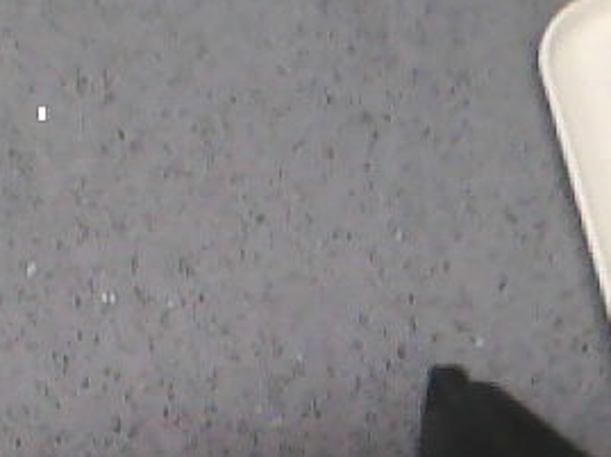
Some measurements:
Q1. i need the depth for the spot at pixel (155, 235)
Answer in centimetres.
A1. 43.6cm

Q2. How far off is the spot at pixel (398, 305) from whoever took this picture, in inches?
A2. 16.5in

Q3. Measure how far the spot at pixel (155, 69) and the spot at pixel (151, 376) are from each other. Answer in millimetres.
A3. 138mm

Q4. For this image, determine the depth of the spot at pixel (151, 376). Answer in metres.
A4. 0.410m

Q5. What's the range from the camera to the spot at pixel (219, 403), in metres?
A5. 0.404m

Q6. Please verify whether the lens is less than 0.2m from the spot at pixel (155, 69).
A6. No

